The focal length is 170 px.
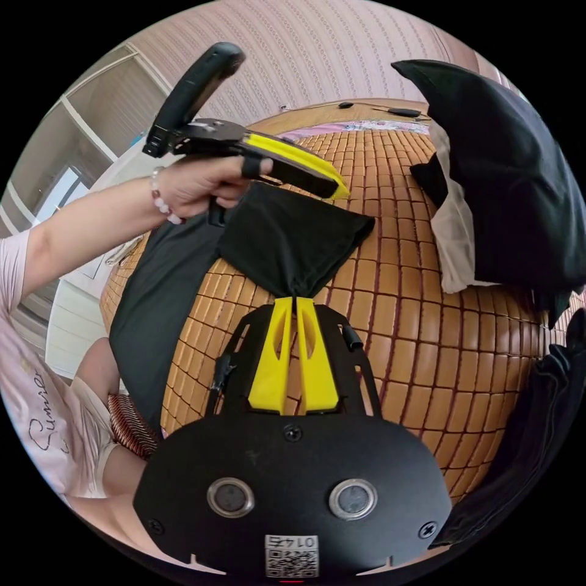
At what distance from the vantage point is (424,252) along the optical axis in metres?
0.16

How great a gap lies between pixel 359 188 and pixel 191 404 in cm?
41.9

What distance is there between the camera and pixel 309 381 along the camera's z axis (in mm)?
65

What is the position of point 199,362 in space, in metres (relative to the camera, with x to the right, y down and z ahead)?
(-0.133, 0.089, 0.210)

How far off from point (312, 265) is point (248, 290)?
0.09m

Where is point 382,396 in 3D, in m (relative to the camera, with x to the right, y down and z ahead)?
(0.080, 0.087, 0.128)

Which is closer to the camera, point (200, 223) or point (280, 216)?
point (280, 216)

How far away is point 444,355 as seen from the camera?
0.12 meters

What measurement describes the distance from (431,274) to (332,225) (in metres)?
0.14

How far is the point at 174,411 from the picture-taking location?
19.2 cm

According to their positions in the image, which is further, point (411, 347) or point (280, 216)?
point (280, 216)

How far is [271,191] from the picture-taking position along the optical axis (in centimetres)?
30.5

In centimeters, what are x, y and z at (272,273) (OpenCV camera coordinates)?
(-2.8, -3.4, 22.1)

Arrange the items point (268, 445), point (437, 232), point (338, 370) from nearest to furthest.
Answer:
point (268, 445)
point (338, 370)
point (437, 232)

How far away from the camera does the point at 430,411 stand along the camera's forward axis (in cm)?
10.4

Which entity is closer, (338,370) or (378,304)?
(338,370)

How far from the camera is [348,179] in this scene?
257 mm

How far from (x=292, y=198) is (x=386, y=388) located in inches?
12.13

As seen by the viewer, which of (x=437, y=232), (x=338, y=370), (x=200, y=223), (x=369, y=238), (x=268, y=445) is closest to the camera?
(x=268, y=445)

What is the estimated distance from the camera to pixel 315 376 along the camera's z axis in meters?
0.07

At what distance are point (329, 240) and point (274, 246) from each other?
3.11 inches

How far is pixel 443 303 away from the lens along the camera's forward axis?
0.13 metres

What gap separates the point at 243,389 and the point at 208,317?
0.673 ft
